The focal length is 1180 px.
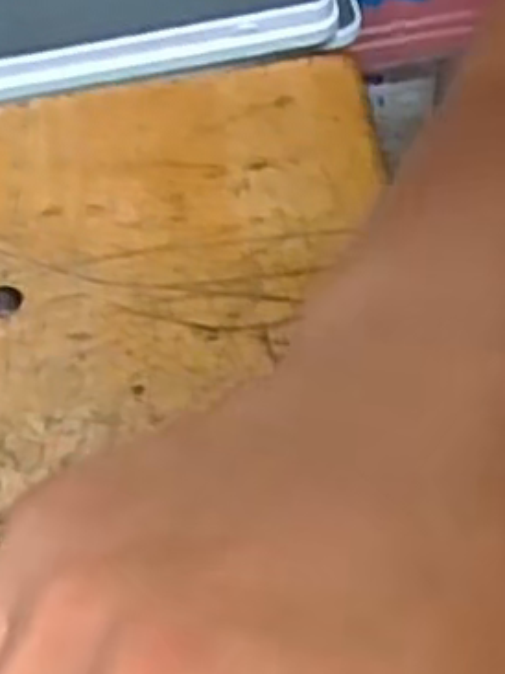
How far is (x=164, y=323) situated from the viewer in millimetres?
326

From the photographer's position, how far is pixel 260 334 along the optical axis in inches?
12.67

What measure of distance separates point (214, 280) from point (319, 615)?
184 mm

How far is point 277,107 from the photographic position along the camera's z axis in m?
0.368

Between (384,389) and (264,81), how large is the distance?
8.10 inches

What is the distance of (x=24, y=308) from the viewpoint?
1.093 ft

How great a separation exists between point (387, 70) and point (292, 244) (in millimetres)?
136

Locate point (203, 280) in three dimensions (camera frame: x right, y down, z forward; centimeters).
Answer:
(-1.4, -1.6, 33.3)

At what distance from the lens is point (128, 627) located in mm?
158

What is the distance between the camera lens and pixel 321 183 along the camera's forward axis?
0.348 metres

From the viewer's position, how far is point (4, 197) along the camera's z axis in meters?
0.357

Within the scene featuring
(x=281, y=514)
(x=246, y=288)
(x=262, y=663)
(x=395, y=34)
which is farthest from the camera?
(x=395, y=34)

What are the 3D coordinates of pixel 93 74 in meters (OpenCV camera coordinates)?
(-0.051, -0.084, 0.379)

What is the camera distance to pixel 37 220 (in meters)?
0.350

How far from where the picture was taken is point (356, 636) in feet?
0.512

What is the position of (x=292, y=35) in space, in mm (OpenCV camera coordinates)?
(13, -97, 380)

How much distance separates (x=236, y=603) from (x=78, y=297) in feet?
0.611

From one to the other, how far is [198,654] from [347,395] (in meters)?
0.054

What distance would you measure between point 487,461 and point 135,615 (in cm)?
5.8

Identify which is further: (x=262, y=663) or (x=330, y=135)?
(x=330, y=135)

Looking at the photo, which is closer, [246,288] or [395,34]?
[246,288]

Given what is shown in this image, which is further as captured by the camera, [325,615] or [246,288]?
[246,288]

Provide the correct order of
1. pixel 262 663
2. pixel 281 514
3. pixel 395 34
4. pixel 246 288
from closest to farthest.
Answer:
pixel 262 663 < pixel 281 514 < pixel 246 288 < pixel 395 34
